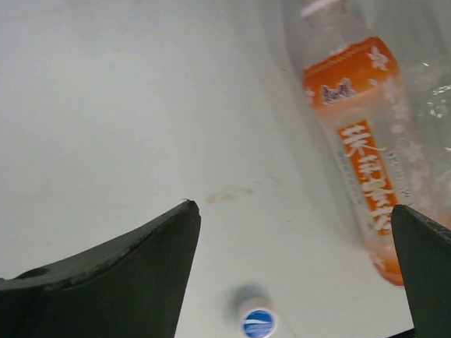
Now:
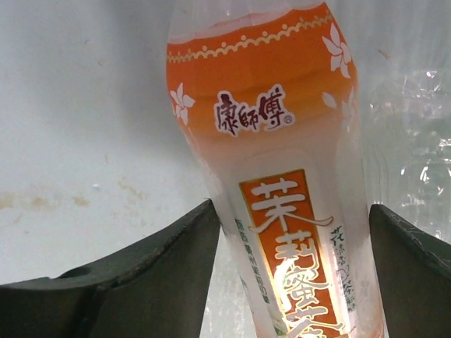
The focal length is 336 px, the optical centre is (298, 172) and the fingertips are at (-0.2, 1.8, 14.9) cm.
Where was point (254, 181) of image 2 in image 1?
[343, 127]
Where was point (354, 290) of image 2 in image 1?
[410, 193]
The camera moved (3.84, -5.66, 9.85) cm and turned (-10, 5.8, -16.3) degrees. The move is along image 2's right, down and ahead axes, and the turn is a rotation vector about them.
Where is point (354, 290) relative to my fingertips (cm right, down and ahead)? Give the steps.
In image 1: (410, 193)
Lens distortion: small
With the camera's turn undone = (410, 193) rotated by (10, -5.8, 16.3) degrees = (372, 160)
Disparity in y = 160 - 290 = -130 px
Pixels from centre = 160 - 172 = -12 px
Depth = (focal length * move down - pixels from centre * move ahead) / disparity = (336 * (-5.66) - (-12) * 9.85) / (-130) = (-1901.76 - (-118.2)) / (-130) = -1783.56 / (-130) = 13.7 cm
Right of the camera = (x - centre x) * depth / focal length = (354 - 298) * 13.7 / 336 = 2.3 cm
Down from the camera = (y - centre y) * depth / focal length = (290 - 172) * 13.7 / 336 = 4.8 cm
From the fingertips = (right, down, depth) - fingertips = (2.3, 4.8, 13.7) - (-0.2, 1.8, 14.9) = (2.5, 3.0, -1.2) cm
Between the fingers? maybe
